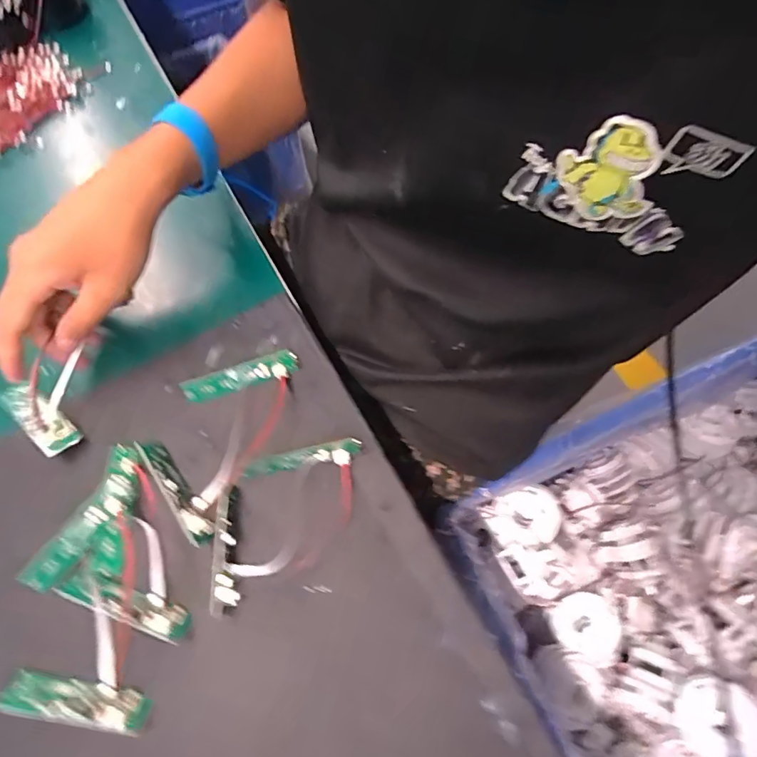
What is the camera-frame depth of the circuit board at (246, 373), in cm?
36.1
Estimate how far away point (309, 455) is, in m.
0.328
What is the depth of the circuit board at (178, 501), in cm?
32.6
